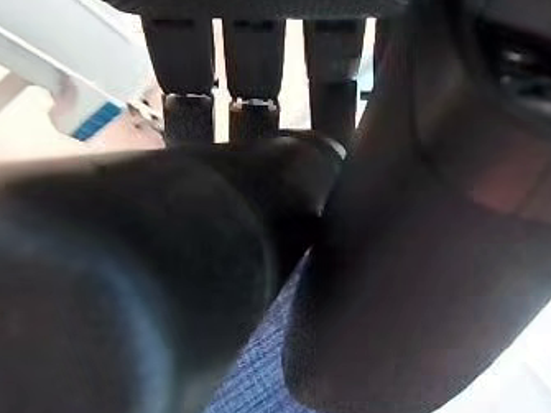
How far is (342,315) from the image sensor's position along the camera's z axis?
73 millimetres

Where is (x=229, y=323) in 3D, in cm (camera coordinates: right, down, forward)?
(-0.6, 1.4, 6.0)

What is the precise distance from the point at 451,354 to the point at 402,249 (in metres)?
0.019

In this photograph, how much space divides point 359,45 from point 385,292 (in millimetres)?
84

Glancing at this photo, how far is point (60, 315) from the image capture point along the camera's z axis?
0.138ft

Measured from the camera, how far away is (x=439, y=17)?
52 millimetres

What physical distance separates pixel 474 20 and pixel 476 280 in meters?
0.030

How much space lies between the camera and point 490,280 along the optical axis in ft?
0.193

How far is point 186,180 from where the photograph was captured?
0.208 feet

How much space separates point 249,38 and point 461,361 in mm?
97

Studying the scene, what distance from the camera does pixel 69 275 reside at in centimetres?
4.3

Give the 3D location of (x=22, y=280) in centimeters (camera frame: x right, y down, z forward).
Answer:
(-2.1, 0.6, 4.2)

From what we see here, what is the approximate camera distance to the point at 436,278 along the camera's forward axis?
0.061 metres

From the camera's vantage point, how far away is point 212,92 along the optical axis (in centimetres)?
14.4

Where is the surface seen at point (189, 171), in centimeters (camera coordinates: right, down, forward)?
(-1.1, -0.5, 6.6)

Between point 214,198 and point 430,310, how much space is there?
0.031m

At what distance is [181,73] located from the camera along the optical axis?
13.5 cm

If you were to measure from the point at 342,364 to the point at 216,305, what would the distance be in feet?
0.100
